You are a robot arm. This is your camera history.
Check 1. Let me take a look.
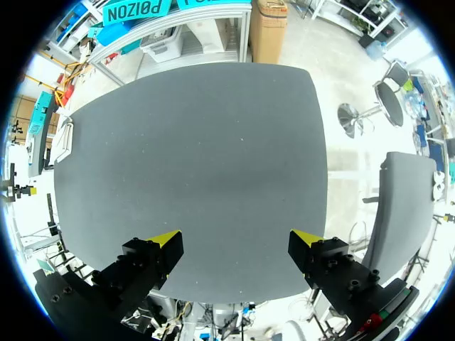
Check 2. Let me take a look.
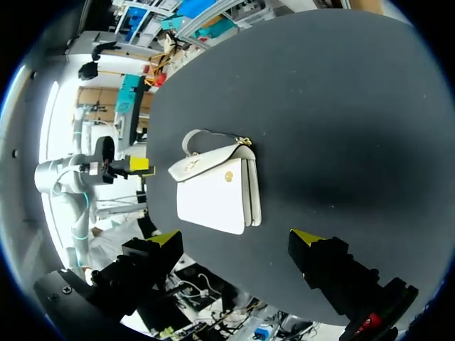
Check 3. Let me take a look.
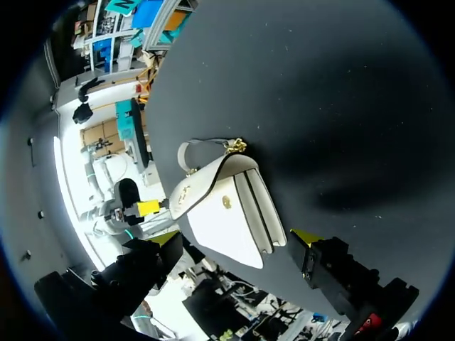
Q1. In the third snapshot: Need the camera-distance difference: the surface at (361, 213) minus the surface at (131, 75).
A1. -2.073 m, approximately.

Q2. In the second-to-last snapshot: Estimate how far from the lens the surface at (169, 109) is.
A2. It's about 0.496 m away.

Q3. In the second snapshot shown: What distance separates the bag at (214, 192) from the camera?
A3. Roughly 0.264 m.

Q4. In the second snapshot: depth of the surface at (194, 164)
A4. Depth: 0.272 m.

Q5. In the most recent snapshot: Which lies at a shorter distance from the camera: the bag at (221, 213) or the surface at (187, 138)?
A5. The bag at (221, 213) is closer.

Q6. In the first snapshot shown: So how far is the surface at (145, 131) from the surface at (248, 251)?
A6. That's roughly 0.399 m.

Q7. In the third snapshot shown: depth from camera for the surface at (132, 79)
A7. Approximately 2.219 m.

